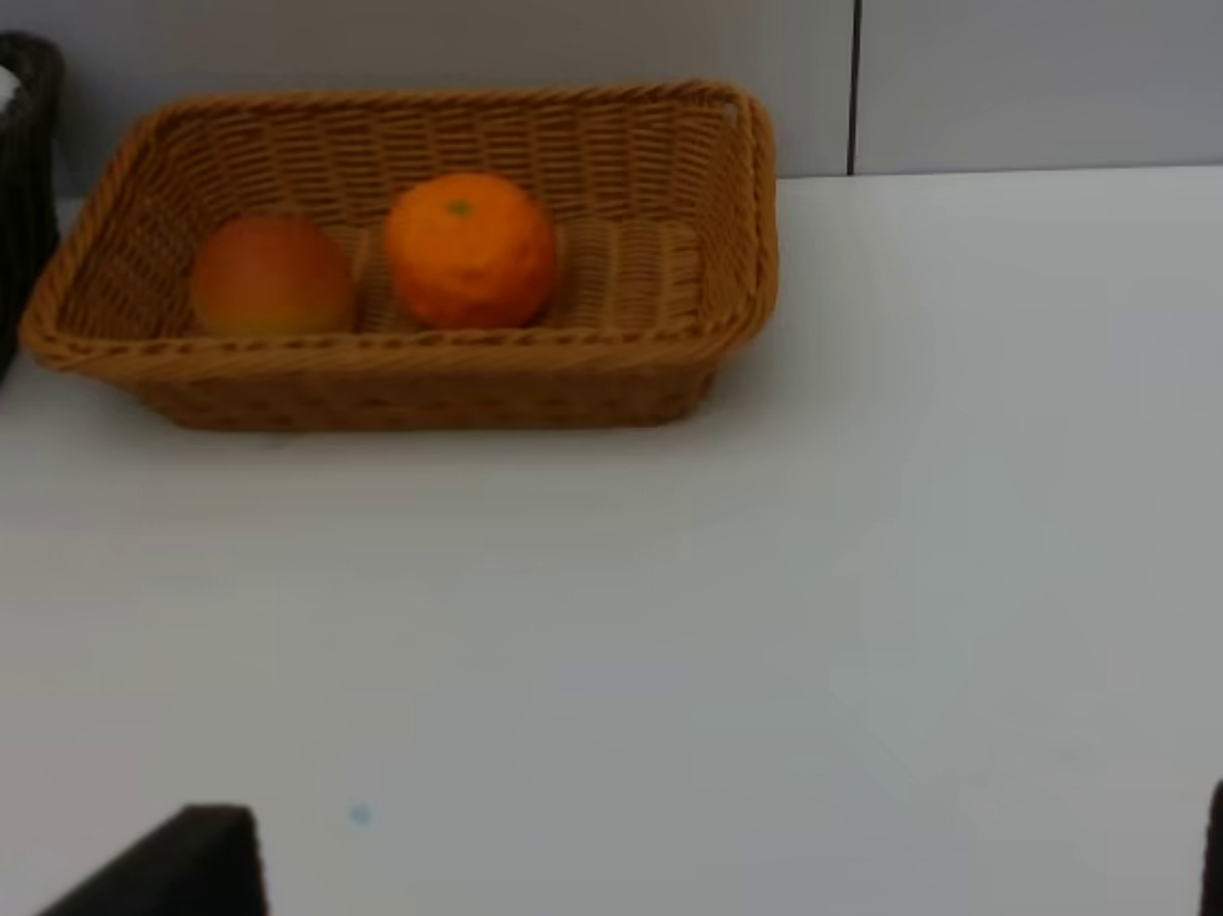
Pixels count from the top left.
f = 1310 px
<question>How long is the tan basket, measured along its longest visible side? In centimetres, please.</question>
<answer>30.4</answer>
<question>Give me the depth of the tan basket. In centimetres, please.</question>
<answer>65.0</answer>
